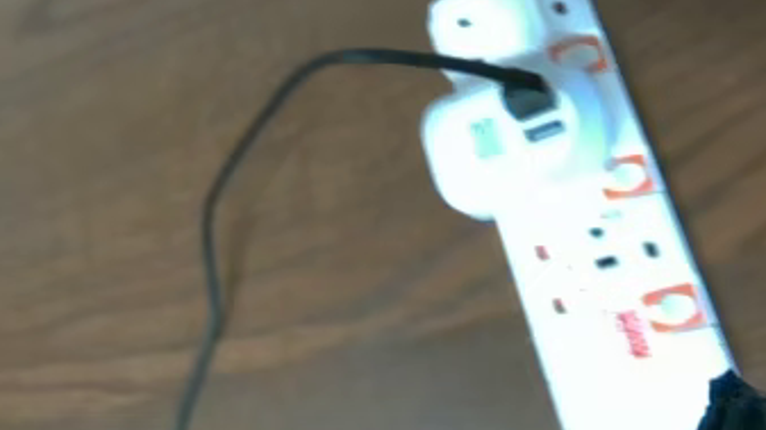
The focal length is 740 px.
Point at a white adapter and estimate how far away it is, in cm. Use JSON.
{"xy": [542, 158], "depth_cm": 28.1}
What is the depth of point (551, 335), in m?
0.296
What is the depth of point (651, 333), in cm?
28.0
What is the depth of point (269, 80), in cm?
39.6
